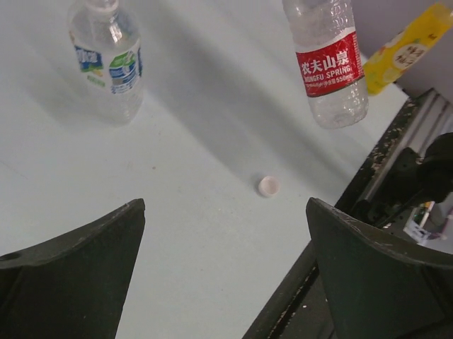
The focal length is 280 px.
The distance from the camera to the white cap @ x=270, y=185 is 43.9 centimeters.
In the real scene, the orange-yellow bottle @ x=393, y=59 and the white cap @ x=270, y=185 are separated by 33.5 centimeters, point to point.
From the image, the width of the white cap @ x=270, y=185 is estimated at 3.4 centimeters.
